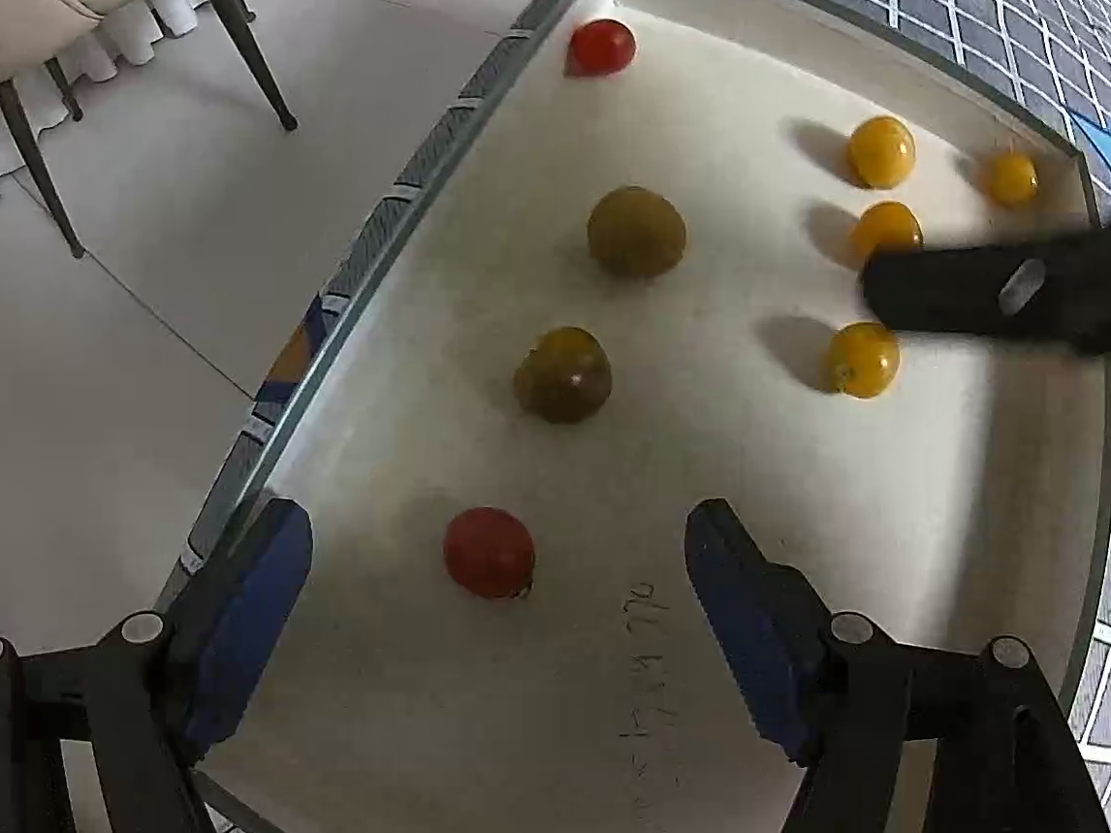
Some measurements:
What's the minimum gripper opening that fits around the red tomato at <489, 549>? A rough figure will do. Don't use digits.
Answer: nineteen millimetres
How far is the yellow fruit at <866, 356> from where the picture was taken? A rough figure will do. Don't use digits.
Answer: one hundred thirty-one millimetres
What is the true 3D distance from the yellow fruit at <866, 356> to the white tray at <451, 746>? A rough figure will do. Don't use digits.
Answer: one hundred thirty-eight millimetres
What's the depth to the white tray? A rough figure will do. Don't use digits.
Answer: one hundred sixteen millimetres
